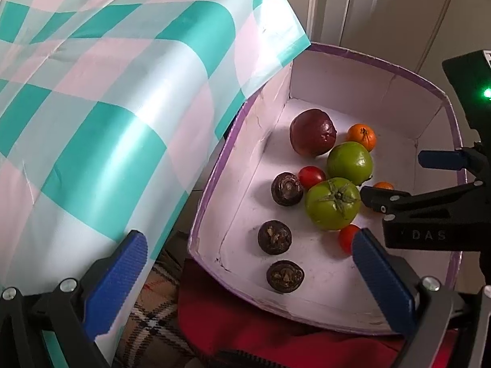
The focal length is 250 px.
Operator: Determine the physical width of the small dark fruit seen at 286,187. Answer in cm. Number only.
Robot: 3.9
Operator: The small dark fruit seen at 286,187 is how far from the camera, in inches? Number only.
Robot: 11.8
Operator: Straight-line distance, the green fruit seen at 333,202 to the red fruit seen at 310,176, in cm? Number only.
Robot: 5.7
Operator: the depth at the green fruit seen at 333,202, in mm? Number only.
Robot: 255
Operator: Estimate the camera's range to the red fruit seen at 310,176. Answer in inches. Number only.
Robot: 12.0
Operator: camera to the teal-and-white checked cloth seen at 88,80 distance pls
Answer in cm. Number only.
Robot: 11.2
